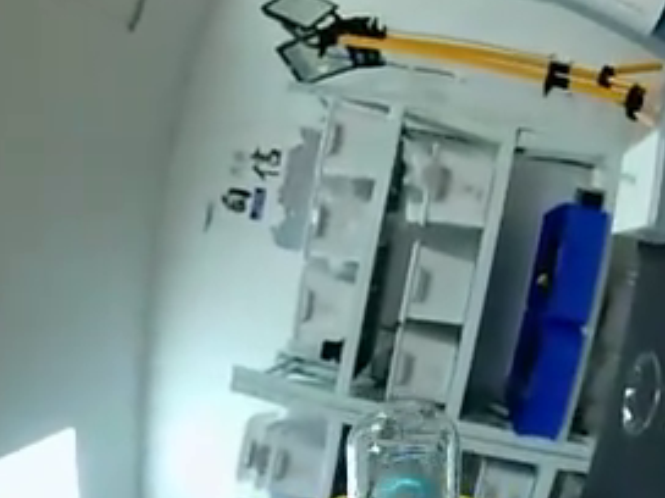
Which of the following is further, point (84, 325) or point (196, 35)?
point (196, 35)

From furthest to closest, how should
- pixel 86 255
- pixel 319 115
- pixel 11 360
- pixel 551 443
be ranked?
pixel 319 115 → pixel 86 255 → pixel 11 360 → pixel 551 443

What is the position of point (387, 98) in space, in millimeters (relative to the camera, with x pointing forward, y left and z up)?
(1918, -197, 580)

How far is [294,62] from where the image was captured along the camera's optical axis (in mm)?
2030

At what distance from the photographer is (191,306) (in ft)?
8.722

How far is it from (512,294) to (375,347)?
0.674 metres

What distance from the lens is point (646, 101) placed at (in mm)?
1437

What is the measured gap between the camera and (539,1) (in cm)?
218.7

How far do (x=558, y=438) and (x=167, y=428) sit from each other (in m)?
2.086

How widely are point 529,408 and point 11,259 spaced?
6.736ft

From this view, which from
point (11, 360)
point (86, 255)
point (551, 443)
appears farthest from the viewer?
point (86, 255)

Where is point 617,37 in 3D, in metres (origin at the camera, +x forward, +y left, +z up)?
(2.080, -1.319, 1.079)

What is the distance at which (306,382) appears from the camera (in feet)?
6.531

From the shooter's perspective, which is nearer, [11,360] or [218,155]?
[11,360]

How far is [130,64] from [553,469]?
2.530 m

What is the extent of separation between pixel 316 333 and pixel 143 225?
119.9 cm

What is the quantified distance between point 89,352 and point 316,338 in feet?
3.913

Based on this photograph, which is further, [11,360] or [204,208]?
[204,208]

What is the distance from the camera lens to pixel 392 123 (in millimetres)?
1860

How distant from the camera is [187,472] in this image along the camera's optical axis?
266.6 cm

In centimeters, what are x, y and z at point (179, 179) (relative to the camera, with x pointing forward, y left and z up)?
(269.8, 82.8, 38.7)

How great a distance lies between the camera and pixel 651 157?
44.5cm

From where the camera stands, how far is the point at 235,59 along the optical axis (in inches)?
103.72
